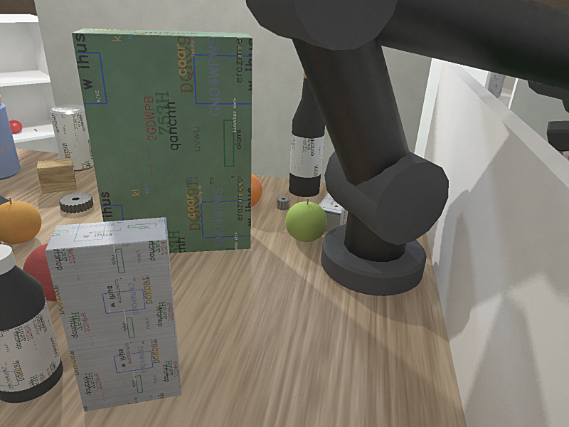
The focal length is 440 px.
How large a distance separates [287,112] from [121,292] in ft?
2.89

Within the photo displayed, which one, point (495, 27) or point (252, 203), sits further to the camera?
point (252, 203)

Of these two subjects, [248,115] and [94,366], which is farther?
[248,115]

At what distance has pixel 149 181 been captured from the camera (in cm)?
58.0

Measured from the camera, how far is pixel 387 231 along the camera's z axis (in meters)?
0.52

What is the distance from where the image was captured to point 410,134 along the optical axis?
1.12 m

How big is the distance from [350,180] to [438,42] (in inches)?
7.06

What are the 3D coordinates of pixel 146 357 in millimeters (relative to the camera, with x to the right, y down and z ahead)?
(-122, 127, 386)

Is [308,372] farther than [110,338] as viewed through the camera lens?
Yes

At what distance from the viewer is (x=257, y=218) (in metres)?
0.74

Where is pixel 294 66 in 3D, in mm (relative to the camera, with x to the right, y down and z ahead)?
(24, -369, 1100)

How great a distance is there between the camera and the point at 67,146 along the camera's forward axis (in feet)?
2.83

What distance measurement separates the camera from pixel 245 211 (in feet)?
2.05

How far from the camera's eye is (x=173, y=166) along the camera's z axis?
1.892 feet

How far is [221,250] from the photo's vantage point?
647mm

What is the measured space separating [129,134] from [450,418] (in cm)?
47.5

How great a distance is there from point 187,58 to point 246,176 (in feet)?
0.56
